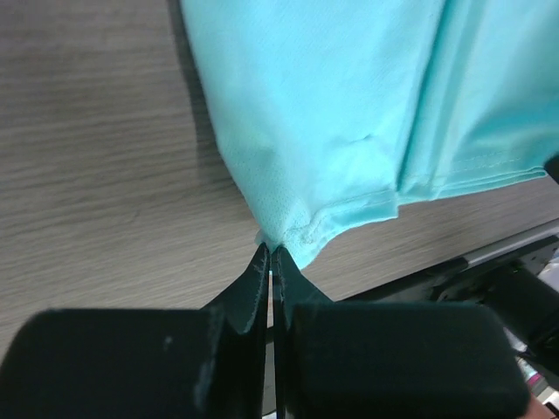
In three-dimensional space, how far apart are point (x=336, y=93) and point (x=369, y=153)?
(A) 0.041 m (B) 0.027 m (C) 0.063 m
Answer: A
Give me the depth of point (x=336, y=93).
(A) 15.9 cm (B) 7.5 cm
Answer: A
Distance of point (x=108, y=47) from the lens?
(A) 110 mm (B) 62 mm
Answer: A
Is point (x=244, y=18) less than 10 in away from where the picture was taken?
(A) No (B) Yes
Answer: B
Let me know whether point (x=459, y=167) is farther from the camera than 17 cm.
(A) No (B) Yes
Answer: B
